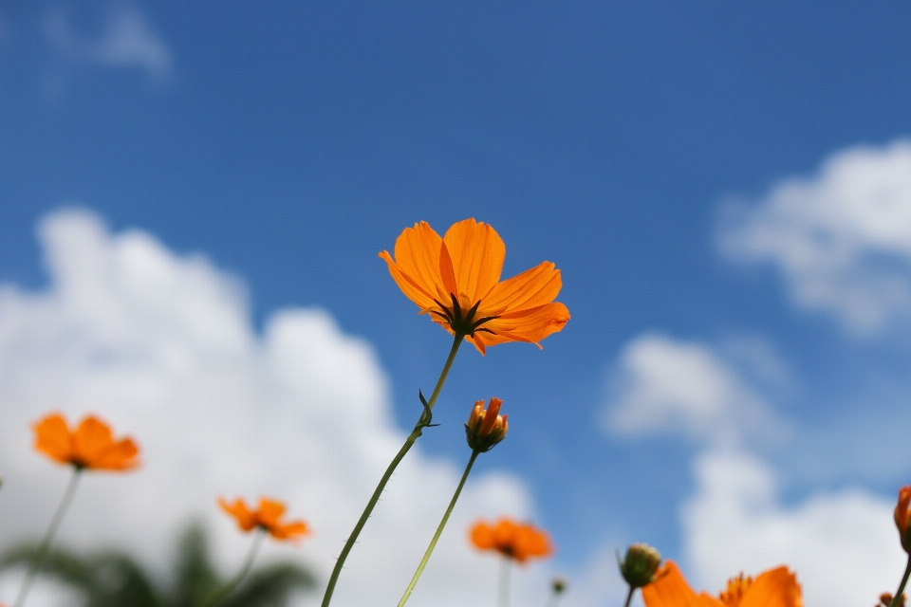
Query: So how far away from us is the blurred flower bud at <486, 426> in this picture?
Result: Roughly 25.8 centimetres.
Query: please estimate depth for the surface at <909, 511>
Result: Roughly 21.2 centimetres.
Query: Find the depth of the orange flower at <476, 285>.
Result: Roughly 26.6 centimetres.
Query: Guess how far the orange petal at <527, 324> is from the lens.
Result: Roughly 26.1 centimetres.
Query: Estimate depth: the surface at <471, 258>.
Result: Roughly 26.8 centimetres.
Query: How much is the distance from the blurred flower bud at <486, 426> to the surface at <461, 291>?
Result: Roughly 3.9 centimetres.
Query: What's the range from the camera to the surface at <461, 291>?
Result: Roughly 26.5 centimetres.
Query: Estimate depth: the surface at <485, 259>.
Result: Roughly 26.9 centimetres.
